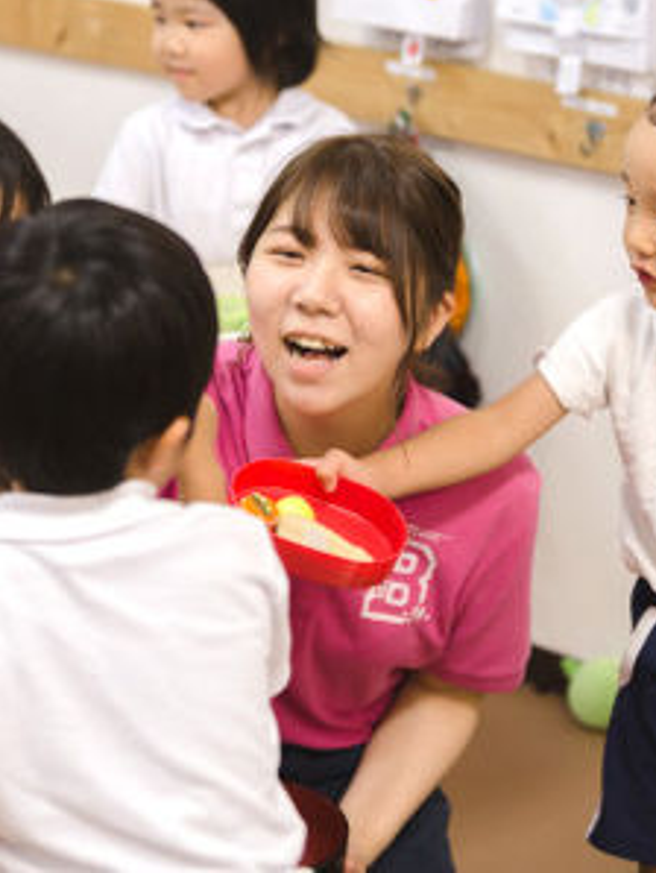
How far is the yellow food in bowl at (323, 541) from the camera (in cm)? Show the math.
Edge pixels: (274, 524), (372, 556)
Physical size ≈ 9.0 cm
Size in the image = sqrt((372 - 274)^2 + (556 - 524)^2) = 103 px
Focal length ≈ 1700 px
Depth = focal length * physical size / size in the image = 1700 * 9.0 / 103 = 148.5 cm
